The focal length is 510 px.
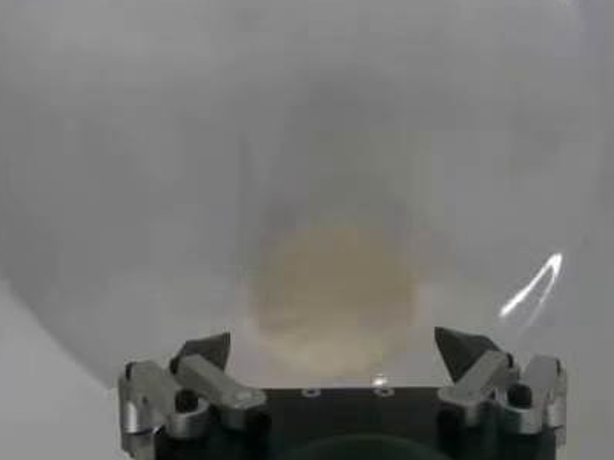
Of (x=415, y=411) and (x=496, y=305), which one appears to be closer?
(x=415, y=411)

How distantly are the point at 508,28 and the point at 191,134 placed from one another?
0.595ft

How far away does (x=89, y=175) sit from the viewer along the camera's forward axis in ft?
0.760

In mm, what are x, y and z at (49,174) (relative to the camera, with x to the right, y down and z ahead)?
(-114, -25, 226)

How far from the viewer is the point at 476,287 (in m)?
0.293

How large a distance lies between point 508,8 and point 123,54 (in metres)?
0.202

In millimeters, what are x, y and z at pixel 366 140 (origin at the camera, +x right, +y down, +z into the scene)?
(31, -47, 267)

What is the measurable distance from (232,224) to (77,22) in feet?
0.372

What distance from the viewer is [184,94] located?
0.788ft

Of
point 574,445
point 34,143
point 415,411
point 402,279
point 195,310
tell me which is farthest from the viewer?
point 574,445

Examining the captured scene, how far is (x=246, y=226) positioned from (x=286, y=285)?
0.123 feet

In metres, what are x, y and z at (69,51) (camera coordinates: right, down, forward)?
(-0.104, -0.079, 0.223)

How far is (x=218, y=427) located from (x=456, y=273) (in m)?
0.180

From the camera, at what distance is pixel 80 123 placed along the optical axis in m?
0.228

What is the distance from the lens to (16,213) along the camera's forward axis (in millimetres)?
222

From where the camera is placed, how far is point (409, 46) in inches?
10.50

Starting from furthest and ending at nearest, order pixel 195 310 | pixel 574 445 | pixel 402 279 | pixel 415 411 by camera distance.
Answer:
1. pixel 574 445
2. pixel 402 279
3. pixel 195 310
4. pixel 415 411

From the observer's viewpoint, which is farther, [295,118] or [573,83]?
[573,83]

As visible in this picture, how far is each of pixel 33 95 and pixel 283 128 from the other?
112 mm

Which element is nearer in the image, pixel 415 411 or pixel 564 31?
pixel 415 411

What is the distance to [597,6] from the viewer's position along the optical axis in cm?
30.1

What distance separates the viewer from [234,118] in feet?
0.814

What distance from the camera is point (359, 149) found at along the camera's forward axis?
26.7 cm
